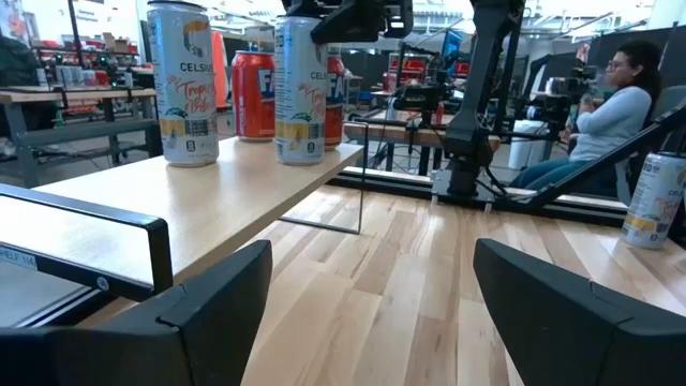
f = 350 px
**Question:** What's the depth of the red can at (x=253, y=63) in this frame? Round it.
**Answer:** 46 cm

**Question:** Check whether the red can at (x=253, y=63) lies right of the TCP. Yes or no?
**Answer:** no

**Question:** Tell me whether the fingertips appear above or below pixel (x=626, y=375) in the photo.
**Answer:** above

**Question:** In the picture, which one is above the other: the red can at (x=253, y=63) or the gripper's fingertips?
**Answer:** the red can at (x=253, y=63)

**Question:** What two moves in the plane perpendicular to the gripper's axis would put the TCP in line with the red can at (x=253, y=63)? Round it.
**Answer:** 13 cm left / 6 cm up

